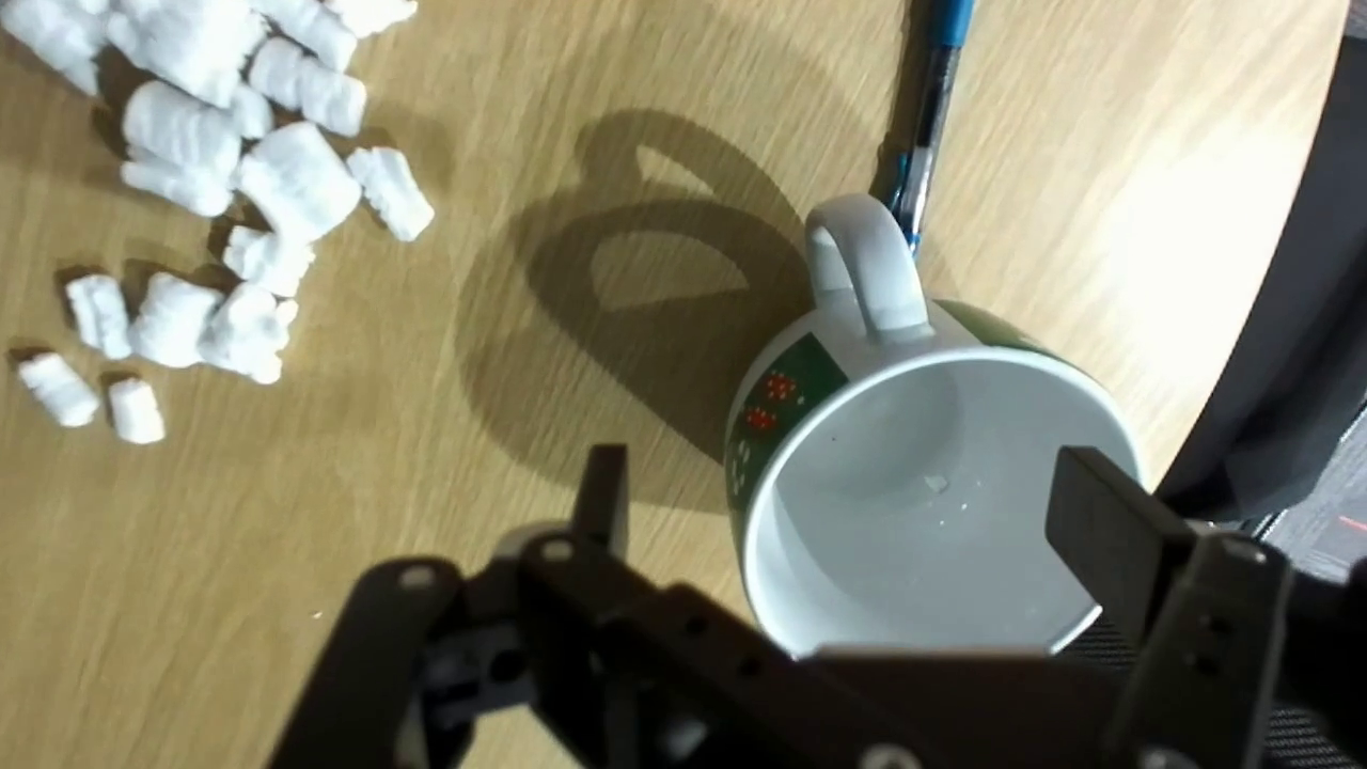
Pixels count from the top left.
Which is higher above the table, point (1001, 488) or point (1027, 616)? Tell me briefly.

Point (1027, 616) is higher.

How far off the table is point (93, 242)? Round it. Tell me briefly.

It's 0.00 metres up.

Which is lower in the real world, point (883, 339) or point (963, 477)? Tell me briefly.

Point (963, 477) is lower.

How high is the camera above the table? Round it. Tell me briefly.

It's 0.26 metres up.

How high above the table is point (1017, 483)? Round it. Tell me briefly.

Its height is 0.04 metres.

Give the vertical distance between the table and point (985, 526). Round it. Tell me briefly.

It's 0.04 metres up.

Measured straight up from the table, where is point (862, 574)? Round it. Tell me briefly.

It's 0.03 metres up.

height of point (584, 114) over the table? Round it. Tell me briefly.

It's 0.00 metres up.

